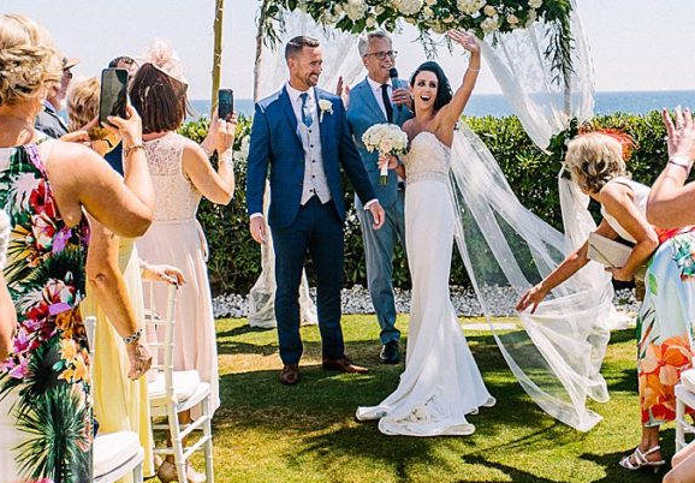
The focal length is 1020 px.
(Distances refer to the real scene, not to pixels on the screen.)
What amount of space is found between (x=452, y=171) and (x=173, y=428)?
2451 millimetres

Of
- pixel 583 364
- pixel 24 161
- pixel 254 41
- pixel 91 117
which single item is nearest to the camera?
pixel 24 161

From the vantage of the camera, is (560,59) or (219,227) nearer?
(560,59)

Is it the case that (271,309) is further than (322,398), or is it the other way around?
(271,309)

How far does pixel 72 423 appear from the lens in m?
2.90

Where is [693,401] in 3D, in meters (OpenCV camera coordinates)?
(1.36, 0.63, 3.99)

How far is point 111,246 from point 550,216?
595cm

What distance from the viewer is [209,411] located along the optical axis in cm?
481

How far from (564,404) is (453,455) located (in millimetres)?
848

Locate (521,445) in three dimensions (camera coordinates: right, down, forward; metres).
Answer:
(0.90, 1.05, 5.27)

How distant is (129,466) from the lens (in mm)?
3514

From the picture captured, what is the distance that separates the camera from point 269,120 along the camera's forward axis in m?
6.52

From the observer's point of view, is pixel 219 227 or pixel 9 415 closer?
pixel 9 415

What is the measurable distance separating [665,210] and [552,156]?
4.03m

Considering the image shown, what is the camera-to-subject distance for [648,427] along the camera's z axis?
15.6 ft

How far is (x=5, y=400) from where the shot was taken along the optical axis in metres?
2.80

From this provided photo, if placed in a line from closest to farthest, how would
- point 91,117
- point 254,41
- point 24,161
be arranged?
point 24,161 → point 91,117 → point 254,41

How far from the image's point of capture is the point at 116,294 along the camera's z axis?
12.1ft

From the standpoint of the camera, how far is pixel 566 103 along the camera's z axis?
637cm

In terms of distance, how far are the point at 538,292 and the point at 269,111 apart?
8.54 ft

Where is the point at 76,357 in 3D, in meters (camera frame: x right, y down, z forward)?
(-0.76, 0.33, 2.92)

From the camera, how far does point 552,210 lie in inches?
356

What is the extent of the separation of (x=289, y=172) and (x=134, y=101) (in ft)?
6.21
